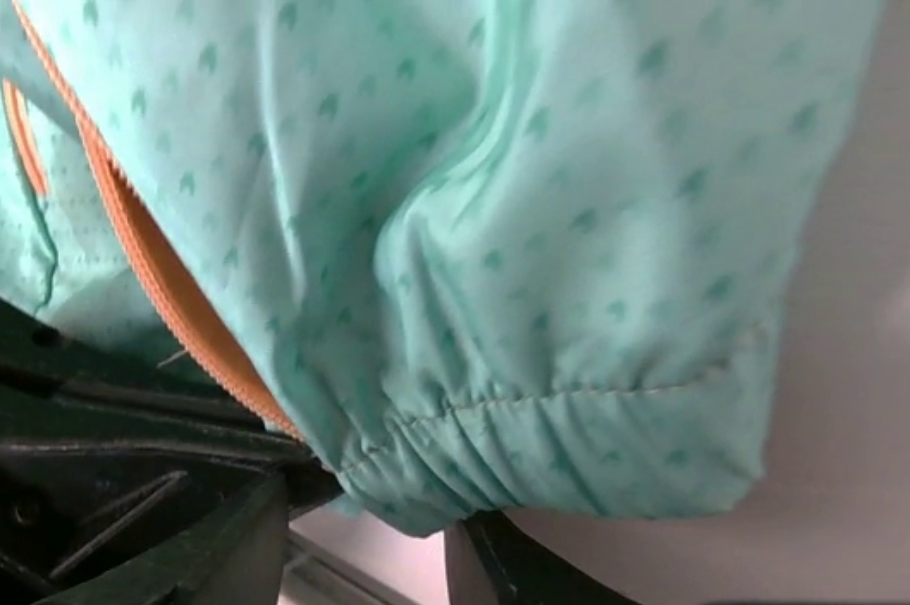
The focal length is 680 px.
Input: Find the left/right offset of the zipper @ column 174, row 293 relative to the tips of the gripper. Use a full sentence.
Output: Relative to the jaws, the side-to-side position of the zipper @ column 174, row 293 is 3.5 centimeters to the left.
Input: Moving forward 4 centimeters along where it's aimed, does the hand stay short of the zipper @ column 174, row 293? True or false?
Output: False
